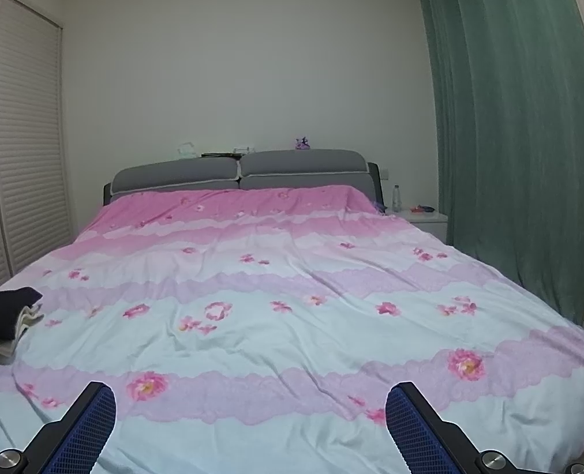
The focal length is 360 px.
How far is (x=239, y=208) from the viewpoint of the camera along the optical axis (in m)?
1.773

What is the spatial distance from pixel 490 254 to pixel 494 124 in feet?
2.675

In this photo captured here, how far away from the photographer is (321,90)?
99.70 inches

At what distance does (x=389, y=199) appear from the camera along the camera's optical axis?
2718mm

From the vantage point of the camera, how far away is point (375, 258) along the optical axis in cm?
101.0

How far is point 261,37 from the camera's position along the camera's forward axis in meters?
2.424

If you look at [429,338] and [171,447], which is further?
[429,338]

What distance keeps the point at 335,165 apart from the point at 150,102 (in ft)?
4.727

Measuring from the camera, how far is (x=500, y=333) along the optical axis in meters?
0.614

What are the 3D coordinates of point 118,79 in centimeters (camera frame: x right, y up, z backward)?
(-128.4, 127.8, -233.3)

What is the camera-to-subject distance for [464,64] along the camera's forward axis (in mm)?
2064

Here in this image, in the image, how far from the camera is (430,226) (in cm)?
256.8

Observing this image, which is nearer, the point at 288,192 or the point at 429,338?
the point at 429,338

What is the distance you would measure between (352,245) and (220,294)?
1.659 ft

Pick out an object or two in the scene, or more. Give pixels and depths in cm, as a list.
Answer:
- green curtains [505, 144]: 182.3 cm

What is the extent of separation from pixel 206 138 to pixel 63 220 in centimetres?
129.5

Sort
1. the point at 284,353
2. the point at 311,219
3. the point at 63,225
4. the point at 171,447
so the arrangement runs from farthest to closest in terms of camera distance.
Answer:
the point at 63,225, the point at 311,219, the point at 284,353, the point at 171,447

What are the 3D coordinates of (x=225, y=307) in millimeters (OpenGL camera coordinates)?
(-141, -148, -733)
